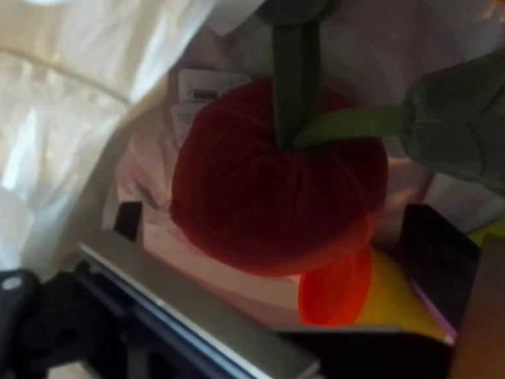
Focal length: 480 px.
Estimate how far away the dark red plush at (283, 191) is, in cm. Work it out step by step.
Actual size ≈ 8.1 cm
Opposite edges: (191, 128), (367, 248)
Size in pixels = √((367 − 191)² + (248 − 128)²) = 213 px
Depth = focal length × actual size ÷ size in pixels = 480 × 8.1 ÷ 213 = 18.3 cm
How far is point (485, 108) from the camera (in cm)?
15.5
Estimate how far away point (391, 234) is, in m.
0.233
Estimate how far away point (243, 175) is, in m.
0.178
